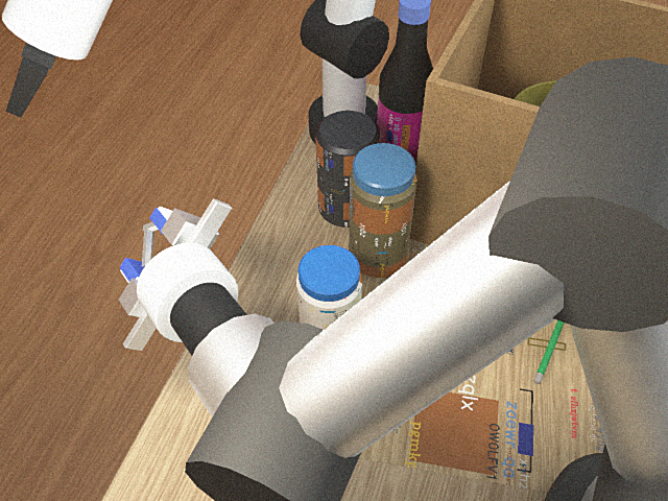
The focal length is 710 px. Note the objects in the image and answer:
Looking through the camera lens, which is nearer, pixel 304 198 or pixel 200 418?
pixel 200 418

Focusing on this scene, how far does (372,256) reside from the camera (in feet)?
2.39

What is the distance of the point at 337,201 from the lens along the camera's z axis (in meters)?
0.77

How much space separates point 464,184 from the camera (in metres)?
0.70

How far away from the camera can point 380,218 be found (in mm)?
681

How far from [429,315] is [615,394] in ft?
0.43

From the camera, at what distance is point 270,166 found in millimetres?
2121

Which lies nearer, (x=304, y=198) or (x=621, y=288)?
(x=621, y=288)

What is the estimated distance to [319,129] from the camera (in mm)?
729

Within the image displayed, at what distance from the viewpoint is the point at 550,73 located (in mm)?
789

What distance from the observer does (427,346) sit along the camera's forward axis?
34.4cm

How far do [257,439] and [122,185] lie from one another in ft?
5.99

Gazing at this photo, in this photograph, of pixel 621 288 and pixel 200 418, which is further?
pixel 200 418

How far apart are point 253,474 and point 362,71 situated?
534 mm

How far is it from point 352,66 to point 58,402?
4.067 feet

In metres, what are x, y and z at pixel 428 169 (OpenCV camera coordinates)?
(0.093, -0.080, 0.704)

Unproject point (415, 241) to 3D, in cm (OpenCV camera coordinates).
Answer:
(9.1, -1.0, 79.5)

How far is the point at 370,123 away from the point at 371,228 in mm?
115

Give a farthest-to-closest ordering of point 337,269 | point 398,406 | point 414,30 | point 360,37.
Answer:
point 360,37 → point 414,30 → point 337,269 → point 398,406

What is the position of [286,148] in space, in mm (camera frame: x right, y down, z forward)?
(-144, -309, 2166)

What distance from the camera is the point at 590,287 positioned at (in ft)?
1.03

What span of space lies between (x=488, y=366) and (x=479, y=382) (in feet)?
0.07

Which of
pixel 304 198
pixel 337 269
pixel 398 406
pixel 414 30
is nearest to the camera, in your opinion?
pixel 398 406
